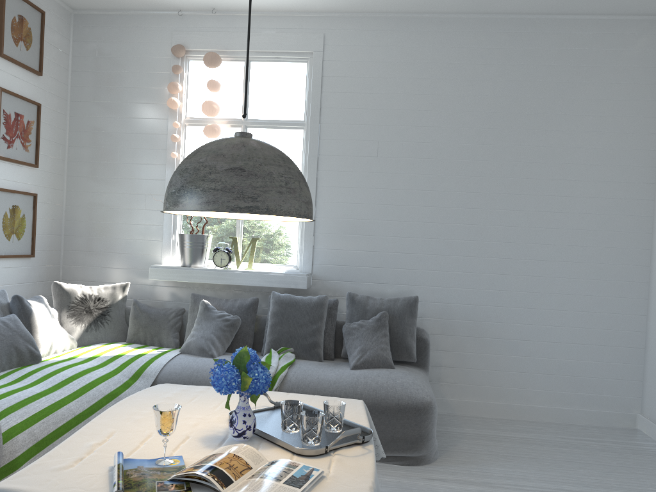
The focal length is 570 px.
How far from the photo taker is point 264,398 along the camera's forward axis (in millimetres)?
2852

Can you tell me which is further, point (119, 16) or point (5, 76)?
point (119, 16)

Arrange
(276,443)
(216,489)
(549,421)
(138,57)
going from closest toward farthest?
(216,489) → (276,443) → (549,421) → (138,57)

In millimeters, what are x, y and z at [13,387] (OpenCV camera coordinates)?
(-1888, 789, 3406)

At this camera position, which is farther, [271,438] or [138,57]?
[138,57]

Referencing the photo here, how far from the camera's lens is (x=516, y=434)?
475 cm

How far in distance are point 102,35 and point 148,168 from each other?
139cm

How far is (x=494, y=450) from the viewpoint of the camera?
4.34 metres

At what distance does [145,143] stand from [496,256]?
139 inches

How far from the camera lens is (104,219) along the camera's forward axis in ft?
18.4

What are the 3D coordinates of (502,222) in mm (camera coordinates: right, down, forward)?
(1604, -310, 5219)

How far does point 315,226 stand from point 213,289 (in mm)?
1165

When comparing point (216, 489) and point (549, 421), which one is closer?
point (216, 489)

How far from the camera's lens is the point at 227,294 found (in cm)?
549

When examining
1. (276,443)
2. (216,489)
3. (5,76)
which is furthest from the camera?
(5,76)

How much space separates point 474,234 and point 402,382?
1748 millimetres

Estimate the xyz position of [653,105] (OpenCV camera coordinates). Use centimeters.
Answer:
(290, -135, 507)

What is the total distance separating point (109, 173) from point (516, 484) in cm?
451

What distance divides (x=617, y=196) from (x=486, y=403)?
2.22 metres

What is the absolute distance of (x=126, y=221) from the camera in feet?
18.3

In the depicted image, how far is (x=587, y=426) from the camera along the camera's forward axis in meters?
5.07

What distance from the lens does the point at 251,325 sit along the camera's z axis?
16.4ft

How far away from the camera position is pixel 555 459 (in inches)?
165
